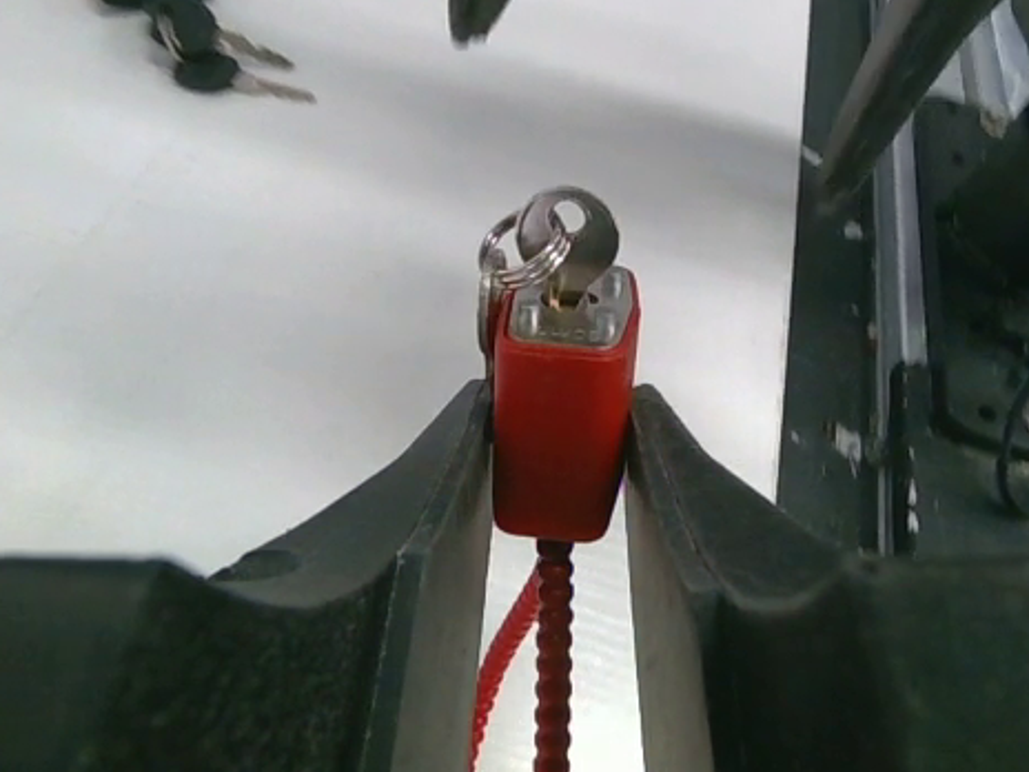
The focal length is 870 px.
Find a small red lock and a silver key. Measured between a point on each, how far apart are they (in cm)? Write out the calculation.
Small red lock: at (562, 358), depth ≈ 11.1 cm
Silver key: at (591, 258), depth ≈ 11.6 cm
Offset across the image ≈ 1.4 cm
Depth offset = 11.6 - 11.1 = 0.5 cm
Straight-line distance = √(offset across the image² + depth offset²) = √(1.4² + 0.5²) = 1.5 cm
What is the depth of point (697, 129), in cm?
38.1
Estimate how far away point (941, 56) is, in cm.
12.0
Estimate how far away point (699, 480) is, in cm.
10.0
